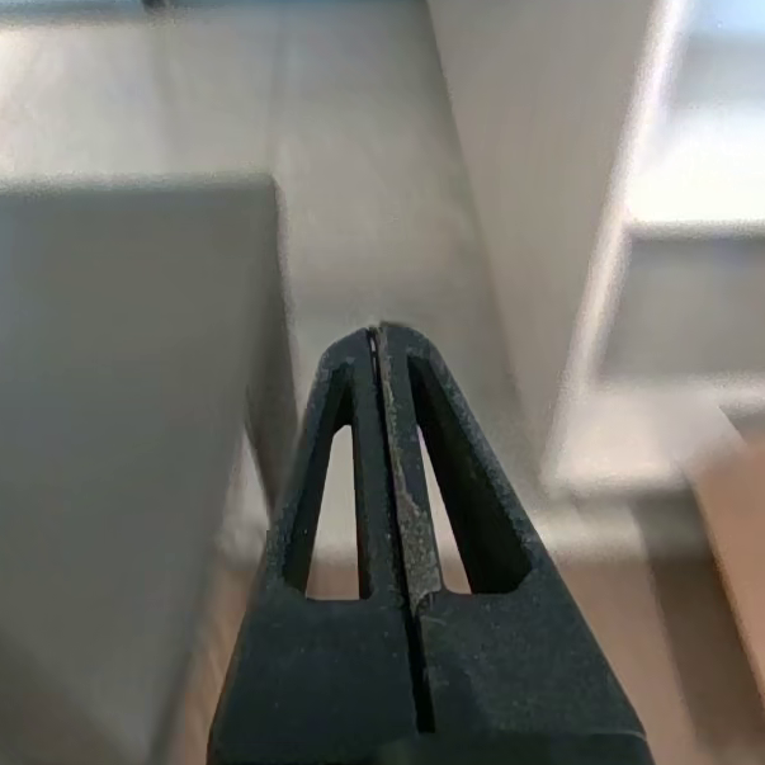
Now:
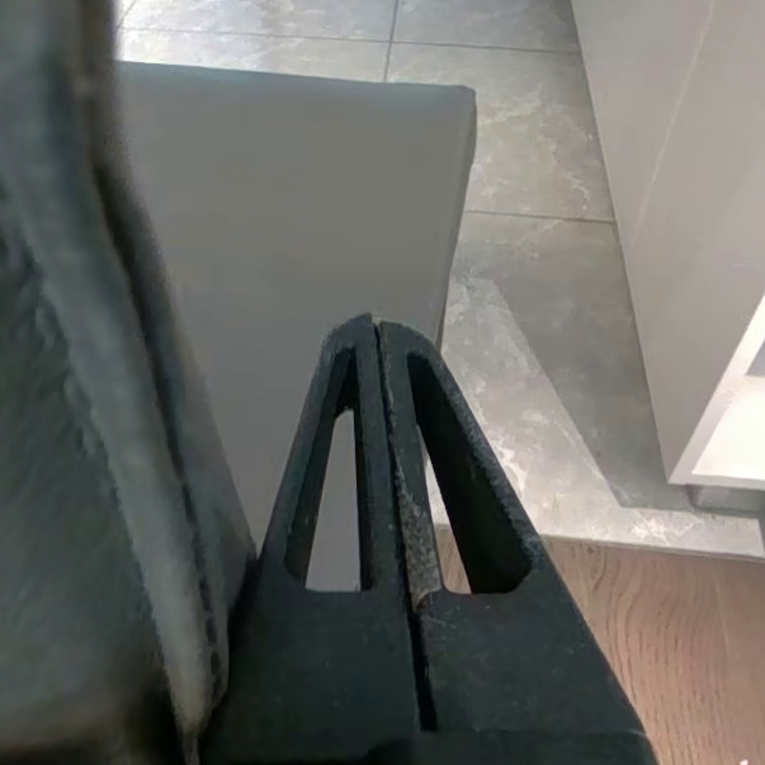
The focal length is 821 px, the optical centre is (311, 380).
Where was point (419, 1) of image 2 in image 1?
[300, 55]
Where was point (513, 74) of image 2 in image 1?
[390, 116]
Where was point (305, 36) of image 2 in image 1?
[193, 96]
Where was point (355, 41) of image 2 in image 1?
[242, 97]
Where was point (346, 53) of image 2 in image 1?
[234, 110]
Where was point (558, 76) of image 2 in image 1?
[433, 115]
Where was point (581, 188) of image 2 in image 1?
[458, 219]
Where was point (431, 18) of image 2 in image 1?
[312, 69]
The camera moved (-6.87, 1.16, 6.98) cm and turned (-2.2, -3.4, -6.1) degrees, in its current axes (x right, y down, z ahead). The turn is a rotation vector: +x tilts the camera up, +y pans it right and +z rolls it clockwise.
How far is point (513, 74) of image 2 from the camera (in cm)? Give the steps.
In image 1: (390, 116)
Lens distortion: small
Without the rotation = (390, 116) rotated by (2.2, 3.4, 6.1) degrees = (471, 91)
Disparity in x = 471 - 513 = -42 px
Pixels from centre = 471 - 311 = 160 px
Depth = (focal length * move right - pixels from centre * move ahead) / disparity = (821 * (-6.87) - 160 * 6.98) / (-42) = (-5640.27 - 1116.8) / (-42) = -6757.07 / (-42) = 160.9 cm
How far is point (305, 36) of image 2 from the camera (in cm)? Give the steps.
In image 1: (193, 96)
Lens distortion: small
Without the rotation = (193, 96) rotated by (2.2, 3.4, 6.1) degrees = (274, 53)
Disparity in x = 274 - 305 = -31 px
Pixels from centre = 274 - 311 = -37 px
Depth = (focal length * move right - pixels from centre * move ahead) / disparity = (821 * (-6.87) - (-37) * 6.98) / (-31) = (-5640.27 - (-258.26)) / (-31) = -5382.01 / (-31) = 173.6 cm
